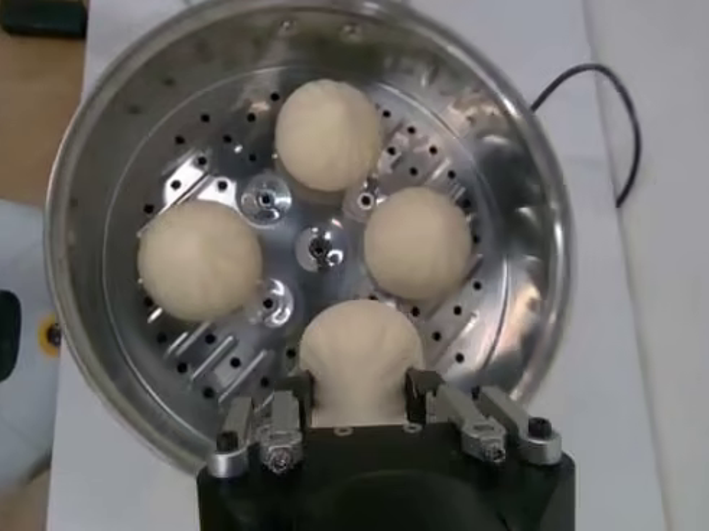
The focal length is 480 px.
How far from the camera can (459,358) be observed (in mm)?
338

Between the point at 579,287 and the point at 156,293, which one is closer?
the point at 156,293

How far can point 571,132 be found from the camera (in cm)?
58.6

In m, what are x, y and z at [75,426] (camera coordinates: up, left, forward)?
(-0.142, 0.246, 0.406)

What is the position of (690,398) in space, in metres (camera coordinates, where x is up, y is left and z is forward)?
(-0.150, -0.376, 0.539)

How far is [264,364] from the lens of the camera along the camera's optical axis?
310mm

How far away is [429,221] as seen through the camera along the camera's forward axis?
299 mm

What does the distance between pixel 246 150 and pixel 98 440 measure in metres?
0.288

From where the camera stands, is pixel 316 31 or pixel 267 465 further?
pixel 316 31

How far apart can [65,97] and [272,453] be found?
137.6 cm

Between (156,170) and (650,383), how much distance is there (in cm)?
54.5

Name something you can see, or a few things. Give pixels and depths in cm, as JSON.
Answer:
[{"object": "perforated tray", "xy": [218, 361], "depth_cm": 30.5}]

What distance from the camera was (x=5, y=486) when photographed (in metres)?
0.824

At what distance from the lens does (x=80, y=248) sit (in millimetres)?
265

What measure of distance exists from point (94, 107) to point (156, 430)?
17.7 centimetres

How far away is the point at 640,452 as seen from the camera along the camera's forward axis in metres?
0.515

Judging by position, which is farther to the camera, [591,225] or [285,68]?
[591,225]

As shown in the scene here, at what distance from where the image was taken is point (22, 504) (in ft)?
3.071
